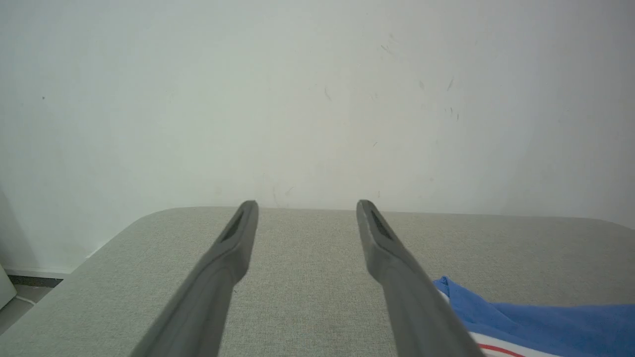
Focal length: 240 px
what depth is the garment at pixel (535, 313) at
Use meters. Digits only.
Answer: 0.254
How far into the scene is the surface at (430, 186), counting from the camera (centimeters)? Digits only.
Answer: 62.2
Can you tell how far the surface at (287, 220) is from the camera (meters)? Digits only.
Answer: 0.450
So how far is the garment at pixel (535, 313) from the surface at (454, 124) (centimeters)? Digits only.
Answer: 41.1
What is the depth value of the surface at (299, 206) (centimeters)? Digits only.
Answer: 64.3
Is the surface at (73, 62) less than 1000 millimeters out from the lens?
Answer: Yes.
